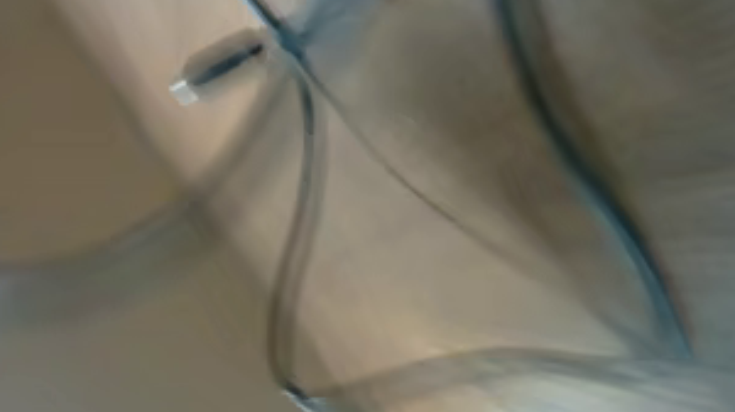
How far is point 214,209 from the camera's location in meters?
0.822

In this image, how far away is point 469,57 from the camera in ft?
0.552

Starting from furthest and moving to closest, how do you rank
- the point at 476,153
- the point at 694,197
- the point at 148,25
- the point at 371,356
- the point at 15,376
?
the point at 15,376 → the point at 371,356 → the point at 148,25 → the point at 476,153 → the point at 694,197

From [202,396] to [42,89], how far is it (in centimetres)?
35.4

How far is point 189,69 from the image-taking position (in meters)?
0.444

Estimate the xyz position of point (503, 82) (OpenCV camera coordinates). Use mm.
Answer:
(29, -26, 163)

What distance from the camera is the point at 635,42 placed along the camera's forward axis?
0.391ft

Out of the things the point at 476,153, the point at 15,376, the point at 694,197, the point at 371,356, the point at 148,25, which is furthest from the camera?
the point at 15,376

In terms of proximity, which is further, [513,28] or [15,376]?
[15,376]

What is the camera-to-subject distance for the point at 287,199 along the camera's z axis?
45.2 centimetres

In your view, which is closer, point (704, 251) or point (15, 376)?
point (704, 251)

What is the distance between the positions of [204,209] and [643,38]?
0.796 metres

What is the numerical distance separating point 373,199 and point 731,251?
0.604 feet

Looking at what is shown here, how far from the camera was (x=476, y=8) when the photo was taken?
6.05 inches

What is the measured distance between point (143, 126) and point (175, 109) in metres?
0.275

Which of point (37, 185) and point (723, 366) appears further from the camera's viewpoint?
point (37, 185)

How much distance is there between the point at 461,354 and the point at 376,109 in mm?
148

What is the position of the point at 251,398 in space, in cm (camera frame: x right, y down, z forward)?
(-12.0, 20.5, 88.9)

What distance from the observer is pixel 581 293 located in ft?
0.652

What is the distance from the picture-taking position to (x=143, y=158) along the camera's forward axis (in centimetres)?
87.8

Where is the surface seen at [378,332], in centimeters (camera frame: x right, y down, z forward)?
(0.9, 7.6, 49.0)

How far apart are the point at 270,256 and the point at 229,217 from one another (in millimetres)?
88

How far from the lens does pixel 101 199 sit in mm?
869
